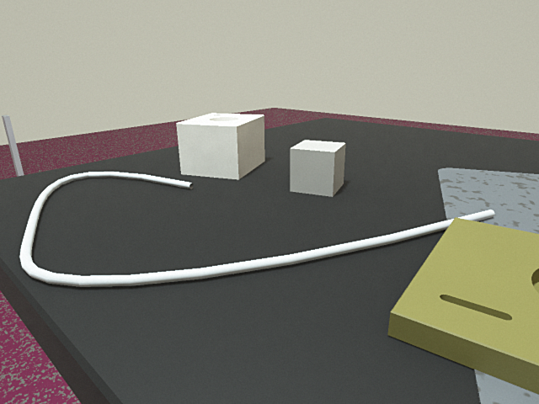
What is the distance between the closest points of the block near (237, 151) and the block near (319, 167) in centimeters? 5.2 centimeters
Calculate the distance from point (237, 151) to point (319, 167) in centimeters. 7.7 centimeters
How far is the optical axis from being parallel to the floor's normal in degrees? 70°
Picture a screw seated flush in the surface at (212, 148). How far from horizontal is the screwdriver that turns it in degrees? 0°
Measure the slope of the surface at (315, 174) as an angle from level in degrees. 90°
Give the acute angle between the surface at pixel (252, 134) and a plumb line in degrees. 0°
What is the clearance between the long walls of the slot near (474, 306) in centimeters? 0.5 centimeters
